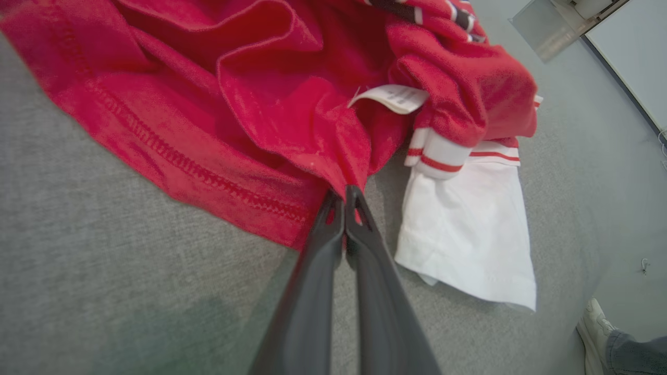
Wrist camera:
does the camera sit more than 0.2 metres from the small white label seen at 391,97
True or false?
false

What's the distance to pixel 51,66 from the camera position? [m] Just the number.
0.084

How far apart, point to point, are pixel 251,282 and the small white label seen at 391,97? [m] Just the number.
0.093

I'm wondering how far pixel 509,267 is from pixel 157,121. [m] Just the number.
0.183

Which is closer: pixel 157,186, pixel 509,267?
pixel 157,186

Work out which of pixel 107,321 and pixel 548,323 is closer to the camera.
pixel 107,321

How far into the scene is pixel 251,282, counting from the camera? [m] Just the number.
0.097

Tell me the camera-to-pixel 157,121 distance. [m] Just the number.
0.099

